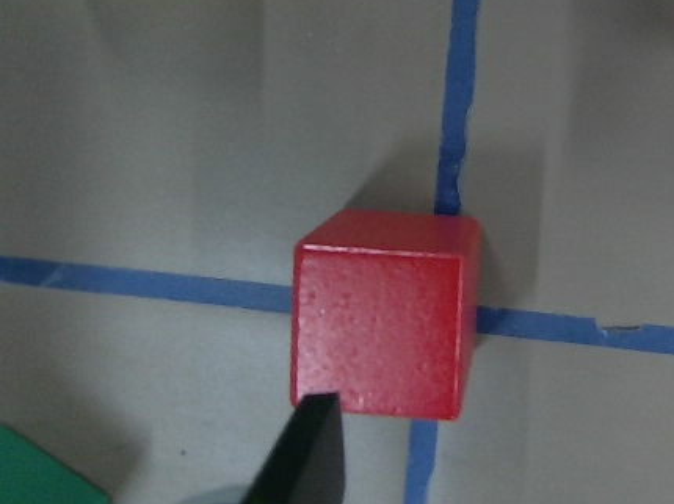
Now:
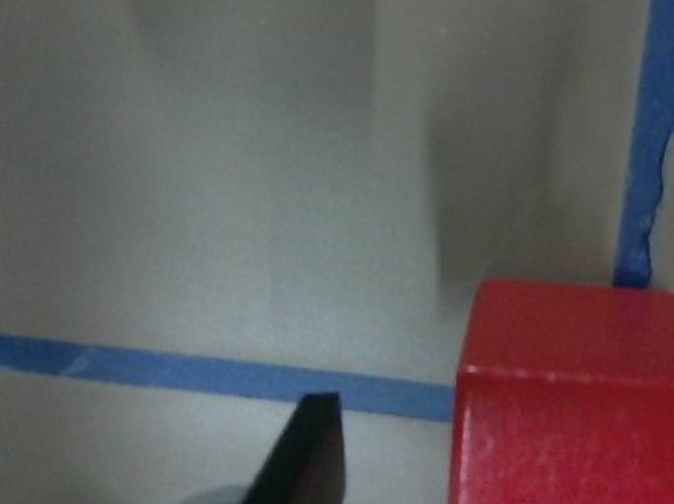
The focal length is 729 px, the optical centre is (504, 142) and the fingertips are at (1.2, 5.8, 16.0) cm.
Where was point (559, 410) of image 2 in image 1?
[360, 271]
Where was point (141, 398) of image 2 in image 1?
[99, 301]
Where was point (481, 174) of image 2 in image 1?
[340, 137]
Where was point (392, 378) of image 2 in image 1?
[282, 285]
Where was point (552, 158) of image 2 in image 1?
[389, 125]
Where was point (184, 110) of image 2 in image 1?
[132, 93]
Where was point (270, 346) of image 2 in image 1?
[192, 262]
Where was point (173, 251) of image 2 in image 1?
[123, 194]
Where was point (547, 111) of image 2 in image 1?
[384, 92]
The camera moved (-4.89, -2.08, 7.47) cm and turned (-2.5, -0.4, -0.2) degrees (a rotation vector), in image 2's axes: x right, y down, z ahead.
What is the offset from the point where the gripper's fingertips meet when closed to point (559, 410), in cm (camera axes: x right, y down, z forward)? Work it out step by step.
Same point in image 1: (360, 271)
Lens distortion: small
Corrected for the turn = (360, 271) rotated by (2.5, 0.4, 0.2) degrees = (366, 238)
Parallax in x = 366 - 559 = -193 px
Pixels from centre = 366 - 504 = -138 px
Depth = (focal length * move right - pixels from centre * move ahead) / parallax = (729 * (-4.89) - (-138) * 7.47) / (-193) = (-3564.81 - (-1030.86)) / (-193) = -2533.95 / (-193) = 13.1 cm
Right of the camera = (x - centre x) * depth / focal length = (559 - 504) * 13.1 / 729 = 1.0 cm
Down from the camera = (y - centre y) * depth / focal length = (410 - 142) * 13.1 / 729 = 4.8 cm
Offset = (right, down, depth) - fingertips = (1.0, 4.8, 13.1) - (1.2, 5.8, 16.0) = (-0.2, -1.0, -2.9) cm
Between the fingers? maybe
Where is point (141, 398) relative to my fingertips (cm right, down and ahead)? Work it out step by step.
Same point in image 1: (99, 301)
Lens distortion: small
Corrected for the turn = (99, 301) rotated by (2.5, 0.4, 0.2) degrees = (109, 266)
Parallax in y = 266 - 398 = -132 px
Pixels from centre = 266 - 142 = 124 px
Depth = (focal length * move down - pixels from centre * move ahead) / parallax = (729 * (-2.08) - 124 * 7.47) / (-132) = (-1516.32 - 926.28) / (-132) = -2442.6 / (-132) = 18.5 cm
Right of the camera = (x - centre x) * depth / focal length = (141 - 504) * 18.5 / 729 = -9.2 cm
Down from the camera = (y - centre y) * depth / focal length = (398 - 142) * 18.5 / 729 = 6.5 cm
Offset = (right, down, depth) - fingertips = (-9.2, 6.5, 18.5) - (1.2, 5.8, 16.0) = (-10.4, 0.7, 2.5) cm
Between the fingers? no
